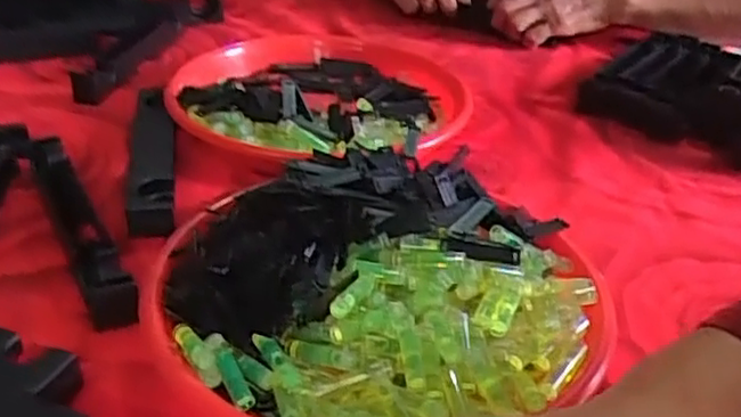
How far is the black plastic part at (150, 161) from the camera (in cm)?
57.0
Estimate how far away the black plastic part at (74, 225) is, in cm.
49.7
